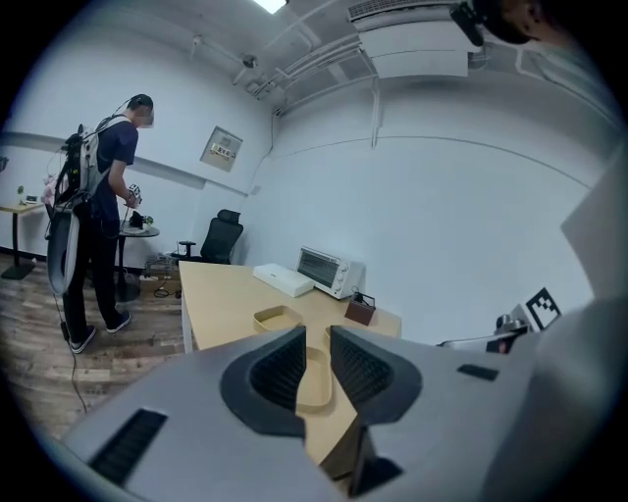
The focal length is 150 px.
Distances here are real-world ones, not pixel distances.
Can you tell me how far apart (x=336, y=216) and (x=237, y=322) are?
1.115 metres

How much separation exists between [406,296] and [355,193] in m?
0.906

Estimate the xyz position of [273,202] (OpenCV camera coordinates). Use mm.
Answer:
(-587, -673, 1919)

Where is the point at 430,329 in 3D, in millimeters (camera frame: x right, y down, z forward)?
(727, 501, 738)

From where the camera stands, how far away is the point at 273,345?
0.075m

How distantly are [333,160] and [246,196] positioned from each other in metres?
1.619

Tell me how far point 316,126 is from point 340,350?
7.726ft

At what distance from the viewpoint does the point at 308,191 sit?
154.6cm

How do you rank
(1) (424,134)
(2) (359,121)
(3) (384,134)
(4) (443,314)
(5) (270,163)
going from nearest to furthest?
(4) (443,314) < (1) (424,134) < (3) (384,134) < (2) (359,121) < (5) (270,163)

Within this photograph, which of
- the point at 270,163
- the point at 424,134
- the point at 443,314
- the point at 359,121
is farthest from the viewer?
the point at 270,163

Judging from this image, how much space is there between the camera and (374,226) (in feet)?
3.523

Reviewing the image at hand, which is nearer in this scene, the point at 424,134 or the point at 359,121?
the point at 424,134

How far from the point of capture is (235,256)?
2.435 metres

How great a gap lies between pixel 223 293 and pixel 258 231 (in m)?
1.607

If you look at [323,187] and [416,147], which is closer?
[416,147]

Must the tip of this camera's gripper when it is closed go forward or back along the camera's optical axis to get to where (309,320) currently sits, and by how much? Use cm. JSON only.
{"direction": "forward", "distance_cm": 48.1}

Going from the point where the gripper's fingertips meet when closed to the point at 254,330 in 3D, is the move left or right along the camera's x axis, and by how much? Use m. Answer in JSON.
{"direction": "left", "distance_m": 0.204}

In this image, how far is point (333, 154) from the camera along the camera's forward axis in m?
1.412

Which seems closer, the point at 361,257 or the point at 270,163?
the point at 361,257

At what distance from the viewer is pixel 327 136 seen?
4.945 feet

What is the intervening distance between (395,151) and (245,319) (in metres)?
1.517

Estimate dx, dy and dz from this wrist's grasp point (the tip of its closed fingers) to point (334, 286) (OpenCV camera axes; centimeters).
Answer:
(10.4, 16.9, 79.9)

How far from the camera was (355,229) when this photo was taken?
1.163 metres

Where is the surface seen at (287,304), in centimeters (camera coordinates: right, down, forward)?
(-13.4, 25.2, 67.2)

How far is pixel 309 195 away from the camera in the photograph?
60.08 inches

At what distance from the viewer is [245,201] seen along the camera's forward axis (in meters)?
2.299

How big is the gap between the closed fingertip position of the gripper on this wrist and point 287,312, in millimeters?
495
